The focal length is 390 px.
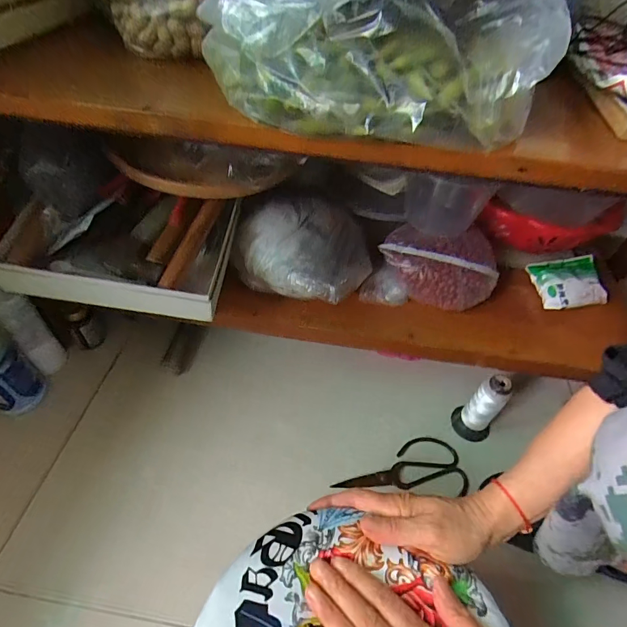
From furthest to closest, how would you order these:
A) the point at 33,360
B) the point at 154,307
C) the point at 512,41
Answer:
the point at 33,360 > the point at 154,307 > the point at 512,41

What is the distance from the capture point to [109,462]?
0.64m

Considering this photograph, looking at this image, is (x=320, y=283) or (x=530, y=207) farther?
(x=530, y=207)

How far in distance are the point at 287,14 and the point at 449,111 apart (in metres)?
0.13

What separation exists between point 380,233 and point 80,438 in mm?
625

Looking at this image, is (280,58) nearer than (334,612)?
Yes

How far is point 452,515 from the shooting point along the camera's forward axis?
1.159 feet

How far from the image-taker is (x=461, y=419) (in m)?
0.61

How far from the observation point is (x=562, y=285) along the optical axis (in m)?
0.59

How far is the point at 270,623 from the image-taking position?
0.31 meters

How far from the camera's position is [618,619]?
46.3cm

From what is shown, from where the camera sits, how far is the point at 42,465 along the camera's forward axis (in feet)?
2.10

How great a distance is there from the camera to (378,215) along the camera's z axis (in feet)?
2.03

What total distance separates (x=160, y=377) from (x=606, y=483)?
2.102 ft

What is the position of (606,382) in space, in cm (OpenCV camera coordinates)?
(26.3, 6.2, 34.6)

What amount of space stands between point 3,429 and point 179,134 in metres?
0.58

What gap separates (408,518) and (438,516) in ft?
0.09

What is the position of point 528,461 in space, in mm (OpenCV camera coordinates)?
(202, 139, 363)

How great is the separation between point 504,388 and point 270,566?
38.2 cm

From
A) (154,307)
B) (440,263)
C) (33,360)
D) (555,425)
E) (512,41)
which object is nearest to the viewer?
(512,41)

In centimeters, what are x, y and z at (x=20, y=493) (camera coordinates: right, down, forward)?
(-47.0, 28.8, 61.7)

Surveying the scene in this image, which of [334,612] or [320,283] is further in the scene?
[320,283]

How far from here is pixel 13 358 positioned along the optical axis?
1.893ft
